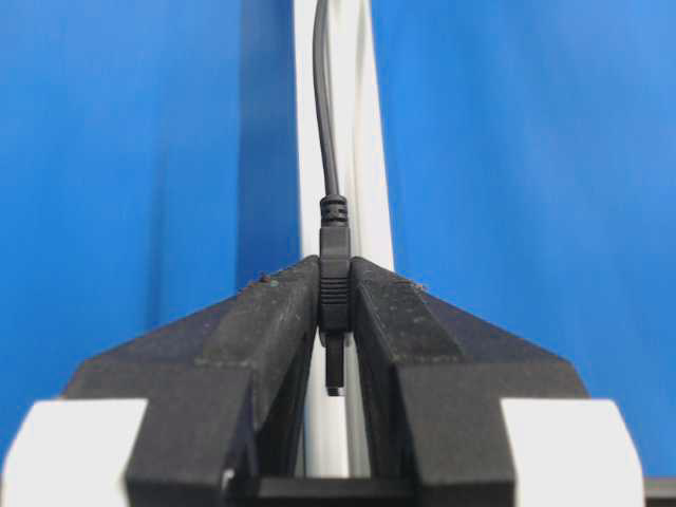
Locate a plug with one point. Format: JSON Answer: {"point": [335, 286]}
Taking depth into account, what's the distance between the spot at x=58, y=113 and the spot at x=212, y=77 in meters? Format: JSON Answer: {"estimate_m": 0.062}
Can you tell how far the spot at x=673, y=435 is from the camera in meters? Format: JSON Answer: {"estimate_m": 0.221}
